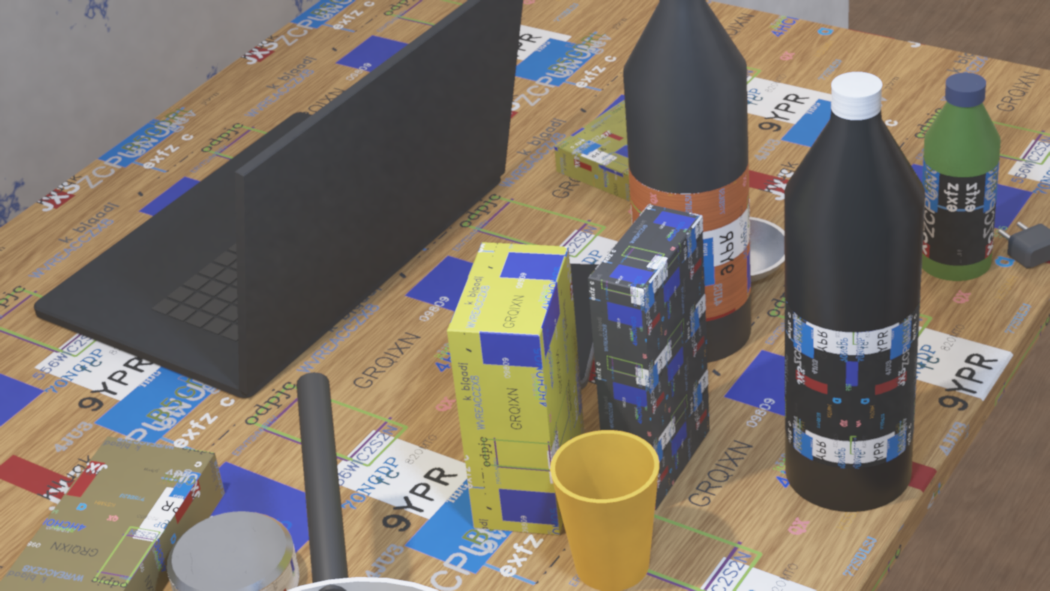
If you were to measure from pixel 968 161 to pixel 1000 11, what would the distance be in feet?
7.491

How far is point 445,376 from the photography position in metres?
1.441

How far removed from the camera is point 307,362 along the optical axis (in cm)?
147.1

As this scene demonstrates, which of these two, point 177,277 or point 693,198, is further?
point 177,277

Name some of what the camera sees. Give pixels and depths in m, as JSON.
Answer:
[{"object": "box", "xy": [516, 382], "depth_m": 1.213}, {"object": "laptop", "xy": [308, 213], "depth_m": 1.386}]

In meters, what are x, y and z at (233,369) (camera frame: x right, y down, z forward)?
(-0.226, 0.057, 1.452)

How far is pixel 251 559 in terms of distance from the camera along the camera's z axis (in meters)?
1.244

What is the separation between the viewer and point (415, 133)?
58.12 inches

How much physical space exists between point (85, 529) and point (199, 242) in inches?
15.20

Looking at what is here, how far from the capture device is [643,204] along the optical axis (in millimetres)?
1362

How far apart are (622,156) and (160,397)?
1.487 feet

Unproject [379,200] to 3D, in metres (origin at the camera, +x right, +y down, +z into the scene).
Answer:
(-0.115, -0.075, 1.474)

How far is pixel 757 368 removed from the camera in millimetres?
1417

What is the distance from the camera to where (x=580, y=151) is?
1.637 metres

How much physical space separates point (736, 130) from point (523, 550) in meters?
0.331

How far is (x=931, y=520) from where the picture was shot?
8.132 feet

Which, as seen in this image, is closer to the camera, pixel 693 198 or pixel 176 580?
pixel 176 580

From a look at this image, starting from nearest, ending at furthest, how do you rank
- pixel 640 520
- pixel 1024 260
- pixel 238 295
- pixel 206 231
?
pixel 640 520 < pixel 238 295 < pixel 1024 260 < pixel 206 231
